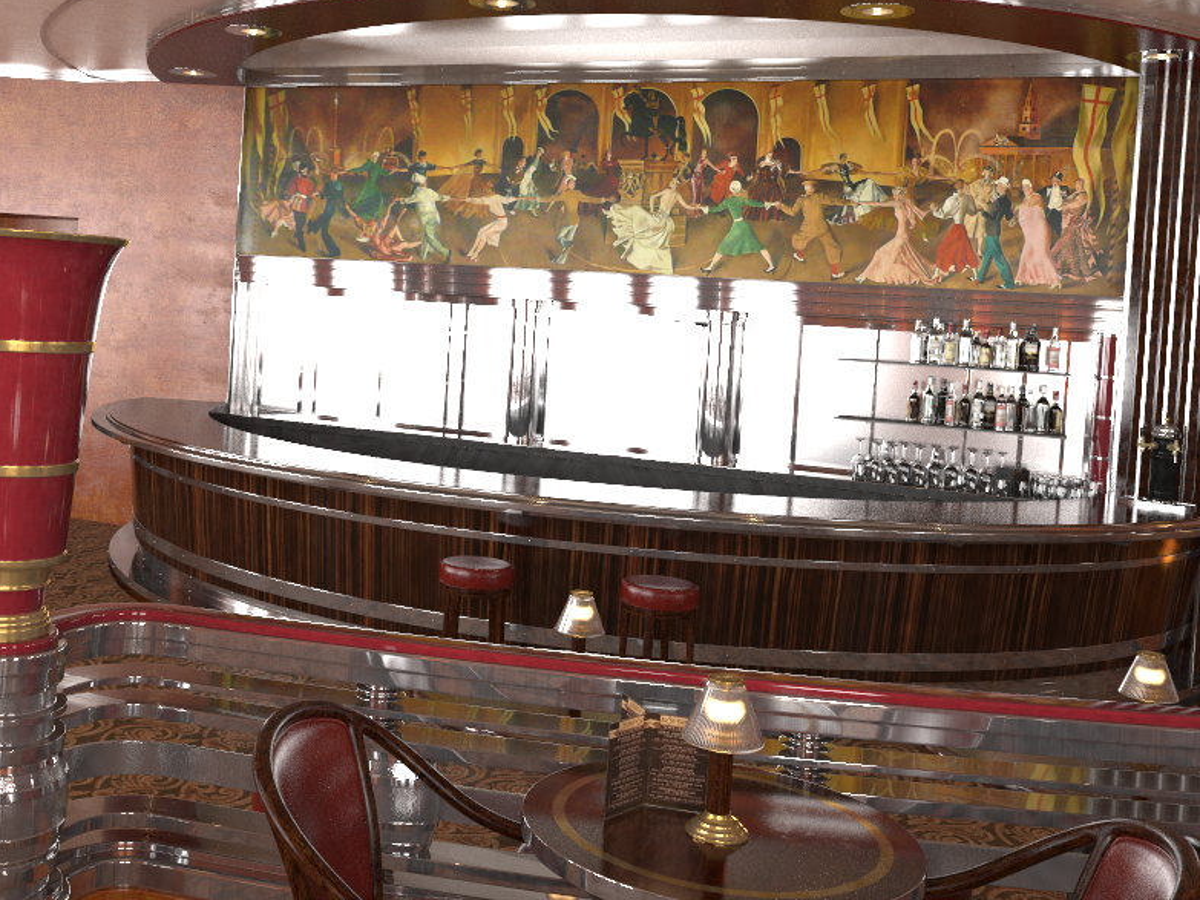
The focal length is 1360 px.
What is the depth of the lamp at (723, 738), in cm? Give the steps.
Edge pixels: (723, 674), (723, 847)
Actual size ≈ 27.8 cm
Apparent size = 847 - 674 = 173 px
Depth = focal length × actual size / apparent size = 1360 × 27.8 / 173 = 218.5 cm
